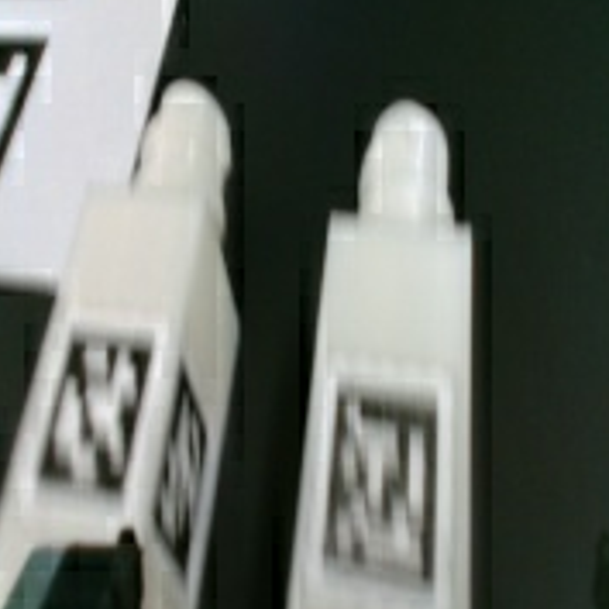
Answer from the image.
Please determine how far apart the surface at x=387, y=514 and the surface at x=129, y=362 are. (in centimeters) Straight line: 5.7 centimeters.
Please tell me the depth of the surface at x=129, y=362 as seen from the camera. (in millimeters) It's roughly 115 millimeters from the lens.
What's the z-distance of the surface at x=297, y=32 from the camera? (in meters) Around 0.188 meters.
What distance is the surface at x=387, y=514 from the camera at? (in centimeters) I'd estimate 9.6 centimeters.
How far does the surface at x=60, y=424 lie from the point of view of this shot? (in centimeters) About 11.3 centimeters from the camera.
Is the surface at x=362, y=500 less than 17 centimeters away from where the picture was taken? yes
